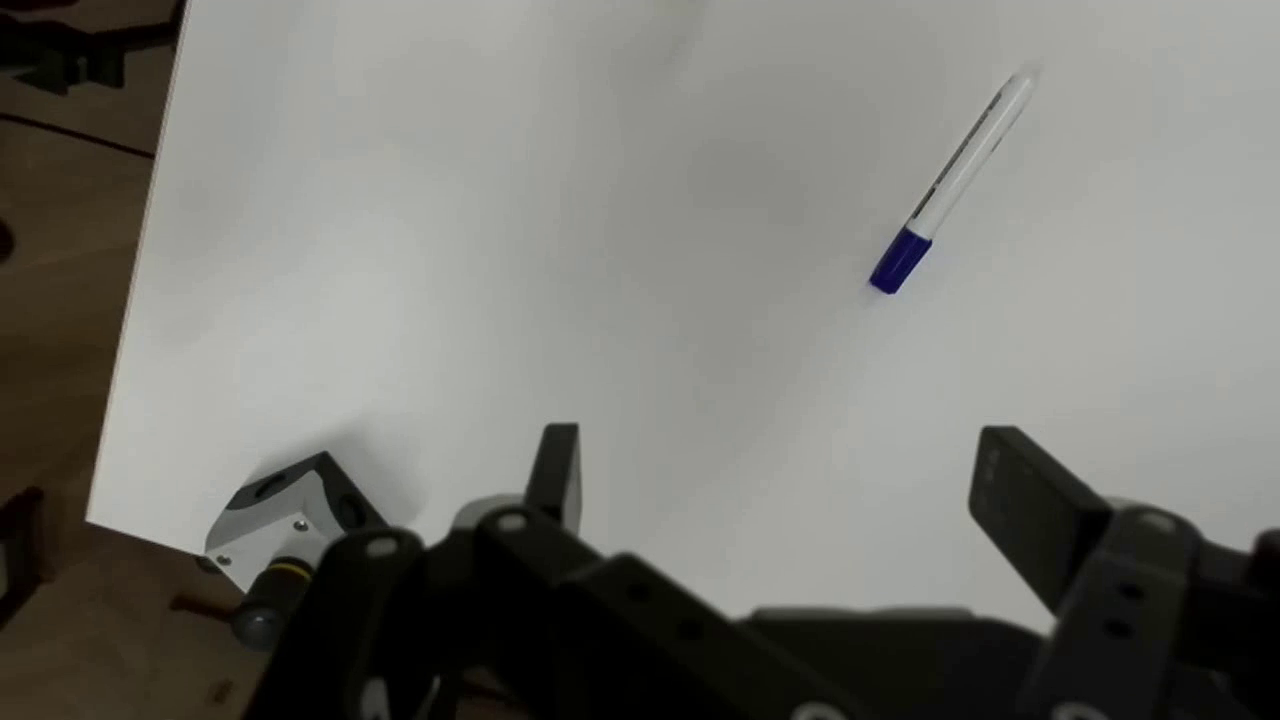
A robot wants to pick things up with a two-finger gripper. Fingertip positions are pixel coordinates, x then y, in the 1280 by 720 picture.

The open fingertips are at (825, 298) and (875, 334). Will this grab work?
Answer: No

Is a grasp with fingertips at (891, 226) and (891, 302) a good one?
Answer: No

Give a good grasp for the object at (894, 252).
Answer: [[871, 241], [925, 277]]

